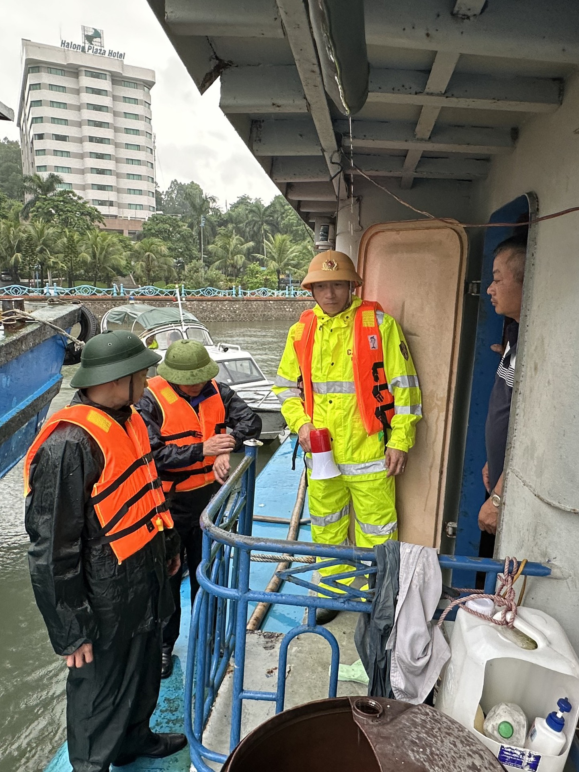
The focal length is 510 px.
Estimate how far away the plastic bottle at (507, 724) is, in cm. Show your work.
Opposite edges: (506, 701), (506, 744)
Actual size: about 13.9 cm
Size in the image = 744 - 701 = 43 px
Distance = focal length * actual size / size in the image = 510 * 13.9 / 43 = 164.9 cm
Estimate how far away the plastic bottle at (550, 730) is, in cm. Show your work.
Opposite edges: (563, 697), (542, 754)
Actual size: about 19.0 cm
Size in the image = sqrt((563 - 542)^2 + (754 - 697)^2) = 61 px
Distance = focal length * actual size / size in the image = 510 * 19.0 / 61 = 158.9 cm
